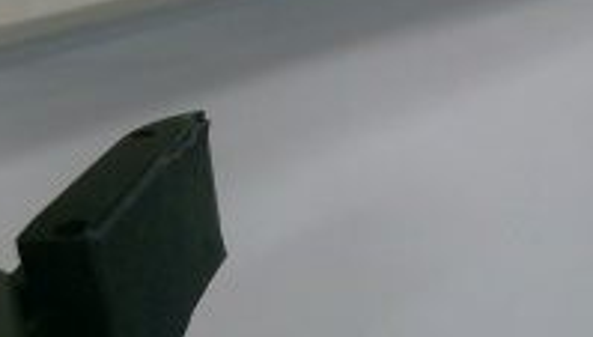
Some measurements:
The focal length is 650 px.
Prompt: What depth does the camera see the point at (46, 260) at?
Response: 7.6 centimeters

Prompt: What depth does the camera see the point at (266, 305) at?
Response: 20.5 centimeters

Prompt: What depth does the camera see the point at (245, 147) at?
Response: 23.9 centimeters

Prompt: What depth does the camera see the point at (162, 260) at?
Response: 9.1 centimeters

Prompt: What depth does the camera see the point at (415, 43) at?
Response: 28.1 centimeters

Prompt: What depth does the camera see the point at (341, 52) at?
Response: 27.2 centimeters

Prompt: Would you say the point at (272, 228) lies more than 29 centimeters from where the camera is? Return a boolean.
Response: false

